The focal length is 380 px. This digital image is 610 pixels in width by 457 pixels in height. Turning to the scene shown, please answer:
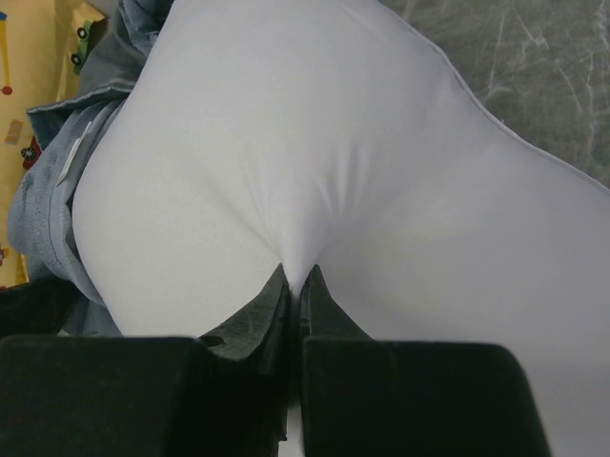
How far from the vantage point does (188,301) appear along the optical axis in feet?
0.585

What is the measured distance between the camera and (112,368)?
3.2 cm

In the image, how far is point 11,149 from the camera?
0.523 metres

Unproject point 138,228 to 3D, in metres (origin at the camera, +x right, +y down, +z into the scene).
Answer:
(-0.093, 0.001, 0.198)

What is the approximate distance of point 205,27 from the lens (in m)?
0.218

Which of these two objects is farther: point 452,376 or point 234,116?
point 234,116

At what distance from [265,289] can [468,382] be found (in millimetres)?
85

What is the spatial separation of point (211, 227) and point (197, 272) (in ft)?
0.074

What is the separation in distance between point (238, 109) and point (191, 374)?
0.177 m

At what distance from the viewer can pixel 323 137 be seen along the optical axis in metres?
0.184

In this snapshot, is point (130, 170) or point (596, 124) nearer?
point (130, 170)

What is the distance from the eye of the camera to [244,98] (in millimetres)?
194

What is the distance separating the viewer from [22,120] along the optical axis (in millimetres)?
535

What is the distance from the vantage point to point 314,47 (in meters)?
0.198

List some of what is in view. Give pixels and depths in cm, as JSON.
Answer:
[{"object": "white pleat", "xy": [296, 271], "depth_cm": 13.0}, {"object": "pillow", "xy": [315, 143], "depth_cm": 18.2}]

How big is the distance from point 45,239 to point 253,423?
0.899 feet

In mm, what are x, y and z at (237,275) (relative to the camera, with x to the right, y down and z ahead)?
(-34, 22, 168)

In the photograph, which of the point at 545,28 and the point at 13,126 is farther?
the point at 13,126
